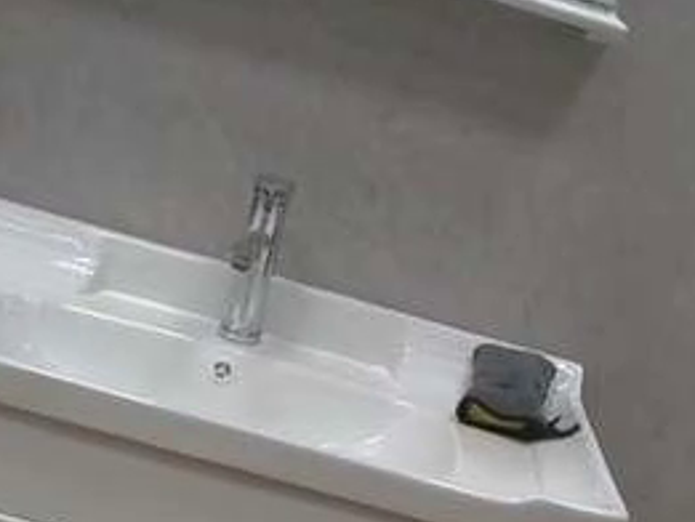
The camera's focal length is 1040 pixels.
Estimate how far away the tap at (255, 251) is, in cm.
115.8
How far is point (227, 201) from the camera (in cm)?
119.7
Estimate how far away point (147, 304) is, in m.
1.183
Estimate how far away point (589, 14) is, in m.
1.034
